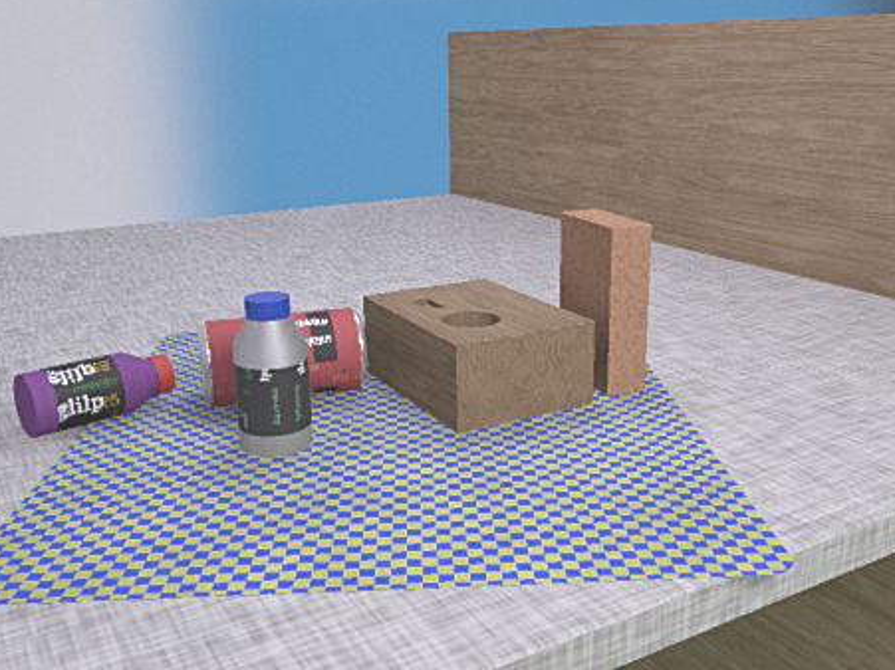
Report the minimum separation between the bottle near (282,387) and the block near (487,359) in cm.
9 centimetres

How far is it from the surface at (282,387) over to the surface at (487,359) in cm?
14 centimetres

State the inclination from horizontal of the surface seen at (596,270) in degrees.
90°

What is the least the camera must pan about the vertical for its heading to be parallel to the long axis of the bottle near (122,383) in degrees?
49°

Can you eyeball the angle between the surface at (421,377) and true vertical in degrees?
0°

